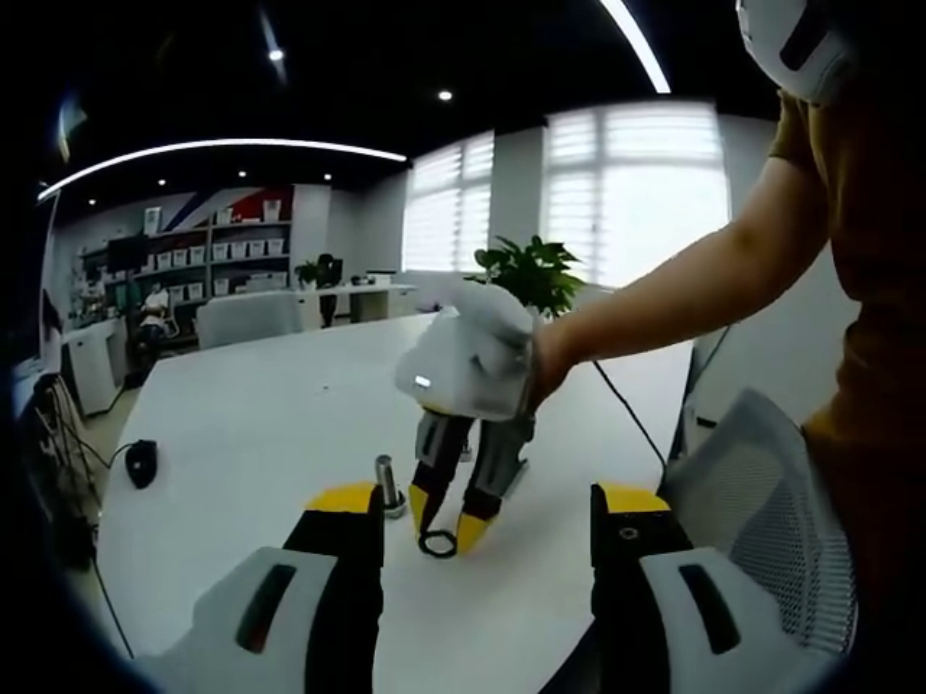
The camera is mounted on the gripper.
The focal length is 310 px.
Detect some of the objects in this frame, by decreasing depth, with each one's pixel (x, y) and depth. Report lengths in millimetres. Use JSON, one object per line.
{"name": "white storage box", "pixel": [275, 247], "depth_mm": 3847}
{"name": "white storage box", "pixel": [271, 207], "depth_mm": 3633}
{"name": "green potted plant", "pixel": [307, 272], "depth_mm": 2934}
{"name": "gray office chair", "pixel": [248, 317], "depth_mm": 1213}
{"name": "green potted plant", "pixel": [536, 273], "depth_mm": 981}
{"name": "silver metal bolt", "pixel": [394, 499], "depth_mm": 271}

